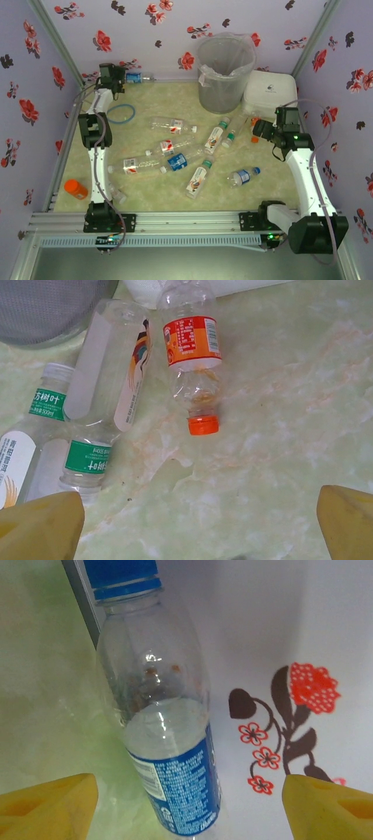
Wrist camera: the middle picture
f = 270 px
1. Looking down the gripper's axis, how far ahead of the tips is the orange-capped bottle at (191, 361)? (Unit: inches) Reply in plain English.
Something like 6.8 inches.
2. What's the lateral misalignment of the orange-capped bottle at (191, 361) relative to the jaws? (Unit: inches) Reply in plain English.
0.2 inches to the left.
